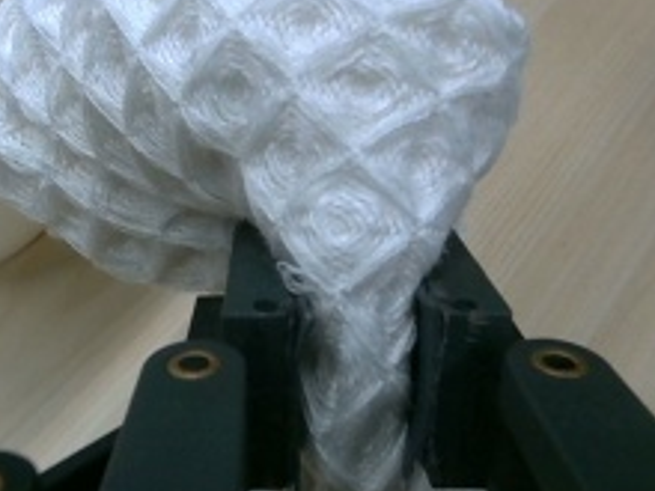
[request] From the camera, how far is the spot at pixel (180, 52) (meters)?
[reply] ~0.082 m
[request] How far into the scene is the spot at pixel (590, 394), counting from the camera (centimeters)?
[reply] ~6.8 cm
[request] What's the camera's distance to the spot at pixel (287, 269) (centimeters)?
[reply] ~8.6 cm
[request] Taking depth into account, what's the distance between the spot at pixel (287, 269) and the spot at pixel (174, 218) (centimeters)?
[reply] ~2.5 cm
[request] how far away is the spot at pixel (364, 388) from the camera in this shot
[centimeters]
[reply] ~8.4 cm
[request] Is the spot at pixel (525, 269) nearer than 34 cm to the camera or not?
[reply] yes
